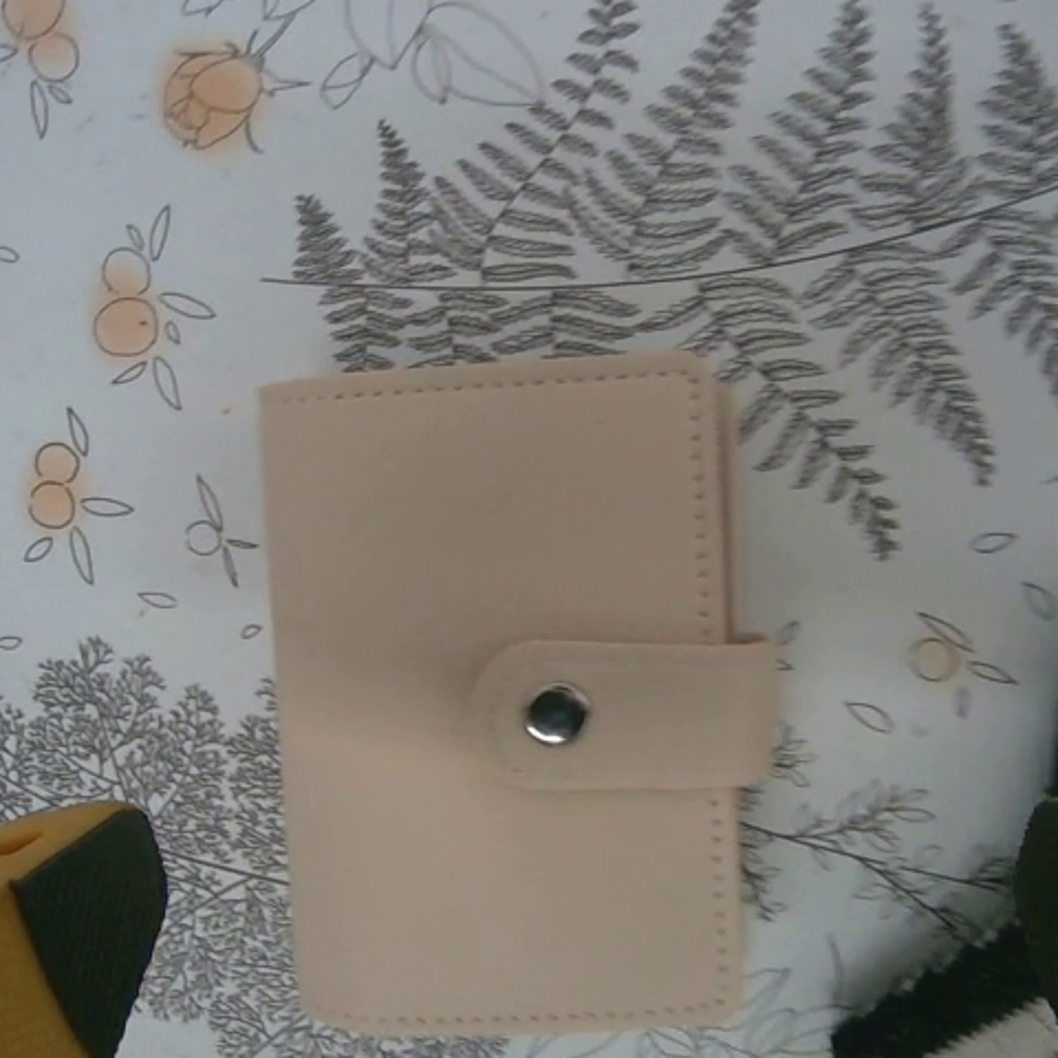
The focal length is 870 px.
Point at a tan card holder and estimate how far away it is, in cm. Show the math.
Location: (430, 571)
Opposite edges: (279, 716), (776, 682)
Apparent size = √((776 - 279)² + (716 - 682)²) = 498 px
Real size ≈ 7.8 cm
Depth = focal length · real size / apparent size = 870 · 7.8 / 498 = 13.6 cm
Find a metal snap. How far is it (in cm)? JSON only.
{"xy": [556, 710], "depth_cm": 12.6}
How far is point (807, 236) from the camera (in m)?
0.144
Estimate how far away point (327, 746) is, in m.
0.135
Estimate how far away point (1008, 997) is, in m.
0.129
